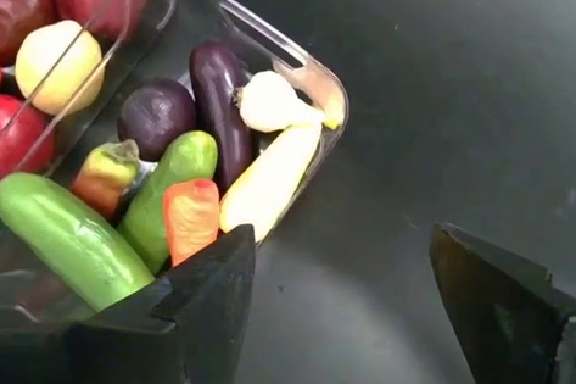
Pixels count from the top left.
Operator: In this picture, the eggplant at (157, 116) is left of the gripper or right?
Robot: left
Operator: Teleop check — nudging the hand 37 centimeters forward, would it still be short of the eggplant at (157, 116)?
Robot: no
